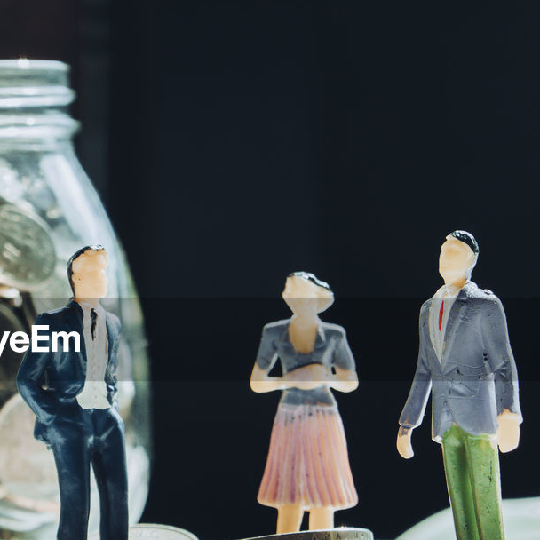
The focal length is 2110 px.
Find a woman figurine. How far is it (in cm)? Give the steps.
Location: (305, 409)
Opposite edges: (303, 271), (310, 528)
Size in the image = sqrt((310 - 303)**2 + (528 - 271)**2) = 257 px
Actual size ~ 3.8 cm
Depth = focal length * actual size / size in the image = 2110 * 3.8 / 257 = 31.2 cm
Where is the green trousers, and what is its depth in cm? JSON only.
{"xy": [476, 503], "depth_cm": 29.4}
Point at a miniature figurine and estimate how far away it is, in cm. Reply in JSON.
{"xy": [468, 401], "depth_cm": 29.2}
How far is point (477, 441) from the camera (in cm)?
29.3
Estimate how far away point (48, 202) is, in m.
0.33
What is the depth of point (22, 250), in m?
0.33
